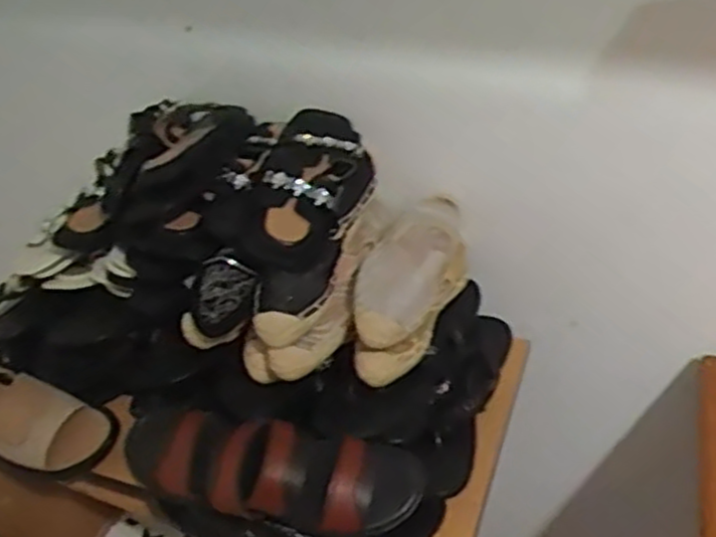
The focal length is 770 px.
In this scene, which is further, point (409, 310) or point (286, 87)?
point (286, 87)

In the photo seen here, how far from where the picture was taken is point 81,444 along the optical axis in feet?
2.82

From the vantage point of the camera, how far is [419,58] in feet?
3.66

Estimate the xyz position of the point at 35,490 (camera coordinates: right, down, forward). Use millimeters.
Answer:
(-486, 334, 1142)

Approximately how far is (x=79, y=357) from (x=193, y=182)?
0.28 metres

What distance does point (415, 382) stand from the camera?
3.046 ft

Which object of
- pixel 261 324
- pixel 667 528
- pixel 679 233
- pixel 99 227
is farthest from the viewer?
pixel 667 528

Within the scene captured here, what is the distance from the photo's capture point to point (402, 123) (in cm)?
116.7

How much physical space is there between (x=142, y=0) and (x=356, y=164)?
373mm

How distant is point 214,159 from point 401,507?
0.43 metres

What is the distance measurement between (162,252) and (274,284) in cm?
14.6

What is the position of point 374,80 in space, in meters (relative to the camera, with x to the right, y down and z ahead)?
(0.024, -0.272, 1.111)

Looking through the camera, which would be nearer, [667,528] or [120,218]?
[120,218]

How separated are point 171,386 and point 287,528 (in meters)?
0.25

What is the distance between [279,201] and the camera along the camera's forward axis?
0.85 m

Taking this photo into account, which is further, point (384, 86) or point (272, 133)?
point (384, 86)

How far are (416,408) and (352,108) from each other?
1.540 feet

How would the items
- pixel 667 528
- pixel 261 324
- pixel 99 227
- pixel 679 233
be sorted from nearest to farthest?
1. pixel 261 324
2. pixel 99 227
3. pixel 679 233
4. pixel 667 528

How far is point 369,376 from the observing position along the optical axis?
32.25 inches

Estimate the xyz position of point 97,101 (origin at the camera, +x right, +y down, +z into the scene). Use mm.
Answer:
(-318, -204, 926)

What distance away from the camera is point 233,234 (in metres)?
0.86

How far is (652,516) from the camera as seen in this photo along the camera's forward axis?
1368mm

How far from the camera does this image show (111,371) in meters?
0.95
